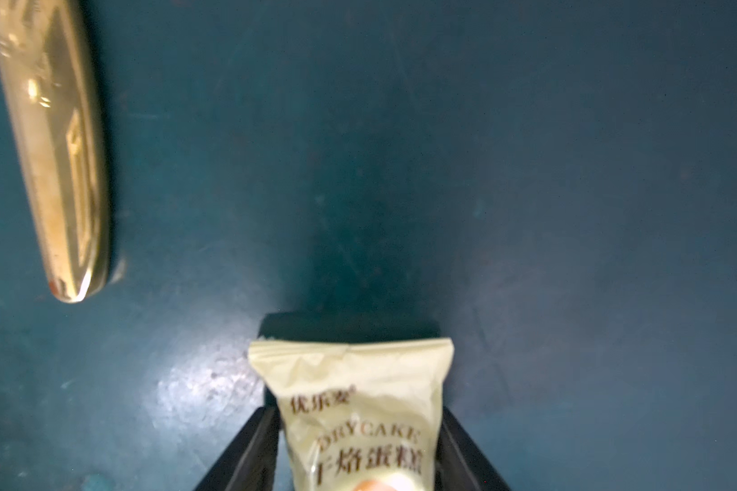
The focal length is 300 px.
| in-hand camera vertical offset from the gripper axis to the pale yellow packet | up by 20 millimeters |
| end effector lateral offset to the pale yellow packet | right by 1 millimeter |
